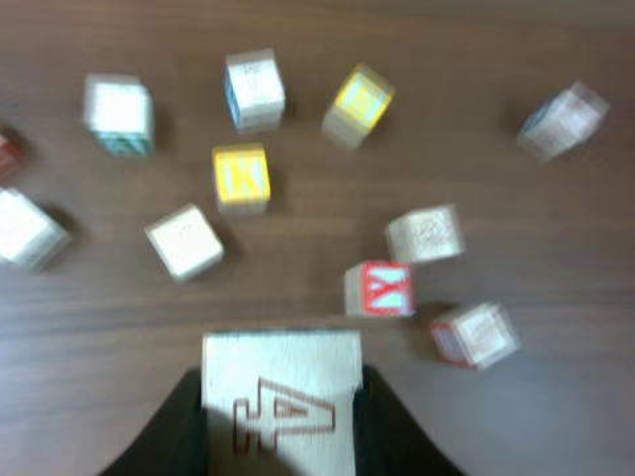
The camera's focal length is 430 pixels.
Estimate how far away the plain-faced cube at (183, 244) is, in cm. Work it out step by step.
Actual size ≈ 3.3 cm
Opposite edges: (160, 258), (212, 228)
Size in the image = √((212 − 160)² + (258 − 228)²) = 60 px
Distance from the camera = focal length × actual size ÷ size in the image = 430 × 3.3 ÷ 60 = 23.6 cm
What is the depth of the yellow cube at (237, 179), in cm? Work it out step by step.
Actual size ≈ 3.2 cm
Opposite edges: (215, 182), (269, 177)
Size in the image = √((269 − 215)² + (182 − 177)²) = 54 px
Distance from the camera = focal length × actual size ÷ size in the image = 430 × 3.2 ÷ 54 = 25.5 cm
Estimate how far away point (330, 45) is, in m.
0.326
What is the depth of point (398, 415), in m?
0.070
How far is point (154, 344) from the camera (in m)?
0.256
